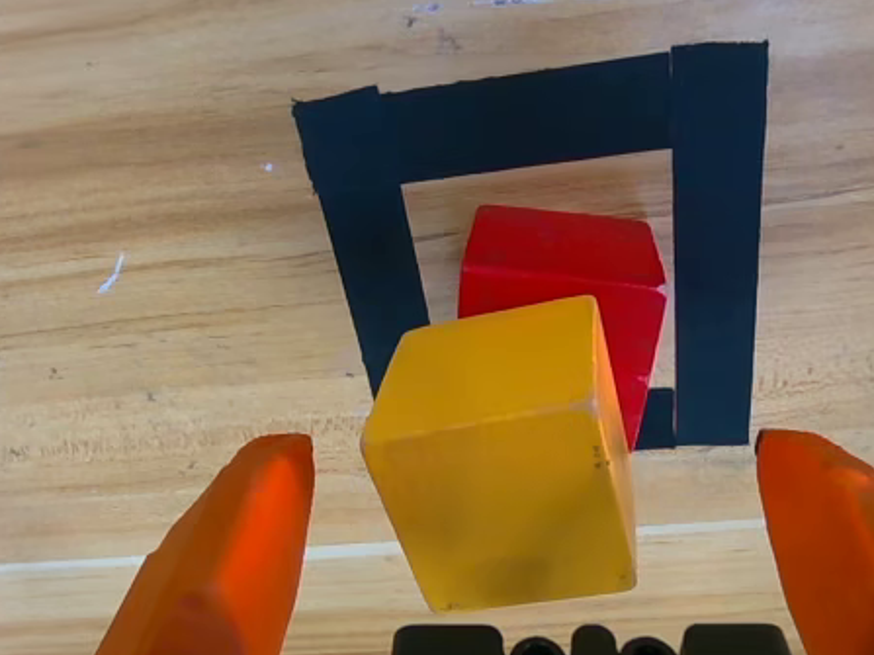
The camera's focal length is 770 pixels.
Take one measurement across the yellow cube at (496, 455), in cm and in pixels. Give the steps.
Physical size ≈ 5.2 cm
Edge pixels: (470, 319), (525, 603)
Apparent size = √((525 − 470)² + (603 − 319)²) = 289 px
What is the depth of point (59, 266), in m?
0.194
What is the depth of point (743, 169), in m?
0.171
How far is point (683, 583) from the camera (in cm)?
24.2
